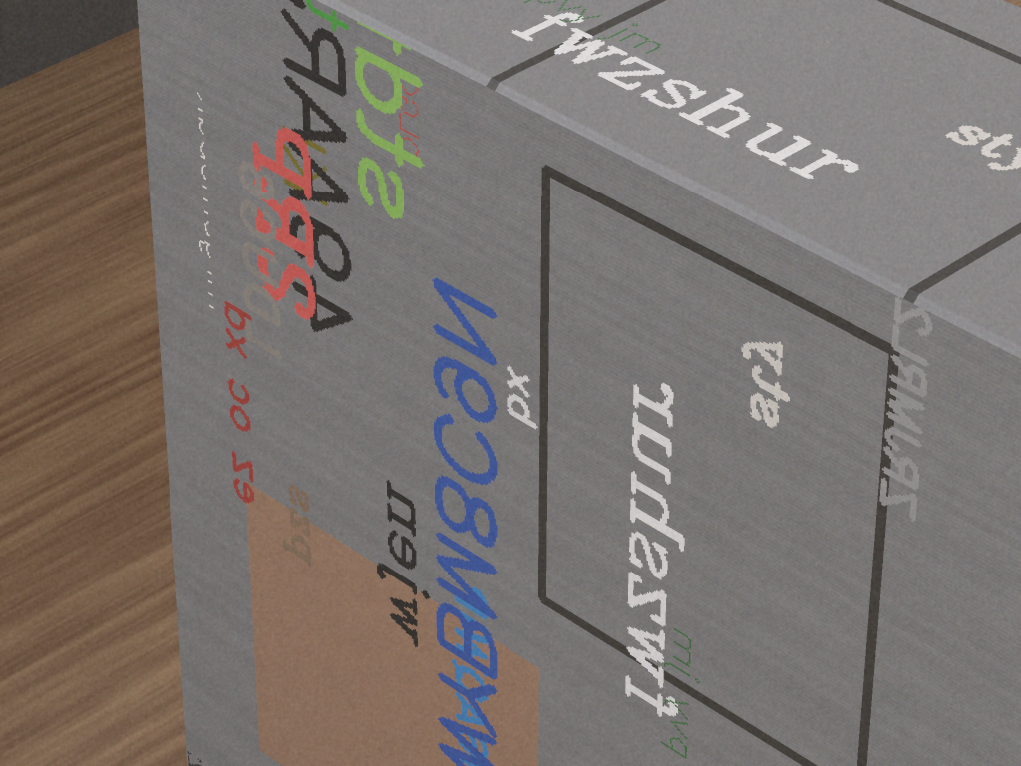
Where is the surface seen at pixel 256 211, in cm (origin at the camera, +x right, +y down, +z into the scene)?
(-3.1, -2.1, 42.0)

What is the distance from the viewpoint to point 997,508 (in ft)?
1.135

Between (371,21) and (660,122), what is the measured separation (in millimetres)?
39

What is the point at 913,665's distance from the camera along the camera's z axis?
0.365m

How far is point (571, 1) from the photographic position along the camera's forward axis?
15.44 inches

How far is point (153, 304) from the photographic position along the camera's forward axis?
885mm

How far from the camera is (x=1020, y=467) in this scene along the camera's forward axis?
0.341 metres

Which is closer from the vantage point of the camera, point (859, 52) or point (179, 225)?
point (859, 52)

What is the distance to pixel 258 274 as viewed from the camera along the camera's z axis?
426mm

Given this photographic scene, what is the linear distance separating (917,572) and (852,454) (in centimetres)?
1.4

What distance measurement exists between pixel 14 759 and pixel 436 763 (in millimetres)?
315

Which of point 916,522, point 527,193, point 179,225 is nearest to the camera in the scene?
point 916,522

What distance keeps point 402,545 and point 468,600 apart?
1.2 centimetres

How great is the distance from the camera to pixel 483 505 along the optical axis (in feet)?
1.348

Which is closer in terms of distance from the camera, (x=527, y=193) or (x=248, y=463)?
(x=527, y=193)

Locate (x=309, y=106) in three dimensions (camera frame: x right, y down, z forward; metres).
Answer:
(-0.023, -0.032, 0.403)

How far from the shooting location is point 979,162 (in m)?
0.363

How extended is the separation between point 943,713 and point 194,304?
0.399 feet

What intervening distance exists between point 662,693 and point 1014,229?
7.8 centimetres

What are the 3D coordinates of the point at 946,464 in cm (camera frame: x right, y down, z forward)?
(4.4, 0.8, 34.9)

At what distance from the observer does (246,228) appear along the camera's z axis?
0.423 m

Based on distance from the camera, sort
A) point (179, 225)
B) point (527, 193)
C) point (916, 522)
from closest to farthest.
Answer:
1. point (916, 522)
2. point (527, 193)
3. point (179, 225)

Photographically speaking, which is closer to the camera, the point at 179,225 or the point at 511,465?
the point at 511,465
